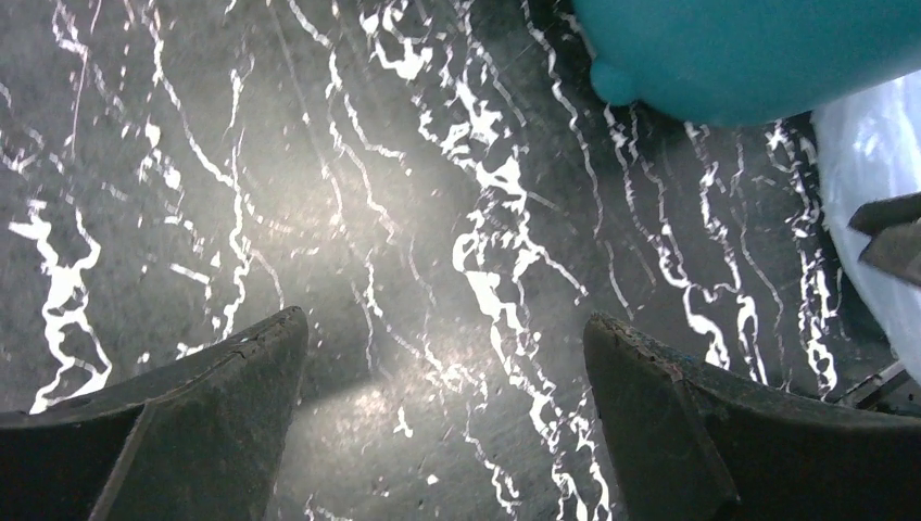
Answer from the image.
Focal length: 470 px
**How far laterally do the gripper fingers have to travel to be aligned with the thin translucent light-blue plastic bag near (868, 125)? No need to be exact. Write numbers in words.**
twelve inches right

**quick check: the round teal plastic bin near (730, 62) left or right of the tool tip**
right

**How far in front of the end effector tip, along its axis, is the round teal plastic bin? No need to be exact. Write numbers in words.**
five inches

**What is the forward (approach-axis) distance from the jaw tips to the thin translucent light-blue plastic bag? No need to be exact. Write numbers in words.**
eight inches

